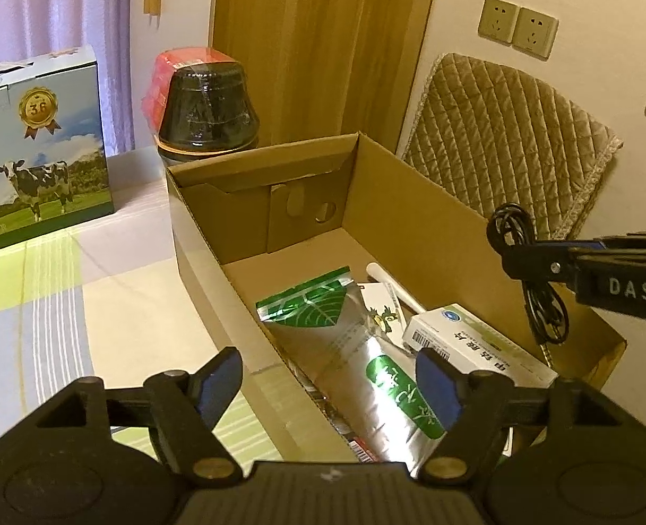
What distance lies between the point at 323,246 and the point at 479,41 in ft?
1.970

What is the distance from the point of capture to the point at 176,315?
367 millimetres

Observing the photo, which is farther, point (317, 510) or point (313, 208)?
point (313, 208)

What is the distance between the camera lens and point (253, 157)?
35.7cm

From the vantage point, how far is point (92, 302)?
0.358m

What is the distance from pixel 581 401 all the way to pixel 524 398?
0.050 feet

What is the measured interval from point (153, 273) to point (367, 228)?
0.248 meters

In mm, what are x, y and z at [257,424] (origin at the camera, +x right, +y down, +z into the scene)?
(-53, 130, 297)

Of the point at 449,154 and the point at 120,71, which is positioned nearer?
the point at 449,154

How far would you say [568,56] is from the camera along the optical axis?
0.556 m

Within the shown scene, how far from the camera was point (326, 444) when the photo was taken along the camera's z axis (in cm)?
17.7

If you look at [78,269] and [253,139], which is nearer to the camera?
[78,269]

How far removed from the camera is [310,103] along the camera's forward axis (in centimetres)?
75.4

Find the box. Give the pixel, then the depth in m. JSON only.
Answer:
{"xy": [444, 196], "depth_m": 0.346}

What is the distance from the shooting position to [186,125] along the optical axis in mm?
418

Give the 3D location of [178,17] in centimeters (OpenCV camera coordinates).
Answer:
(-29.2, -49.0, 64.8)

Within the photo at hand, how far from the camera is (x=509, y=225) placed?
214 millimetres

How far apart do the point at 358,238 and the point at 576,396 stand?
409mm
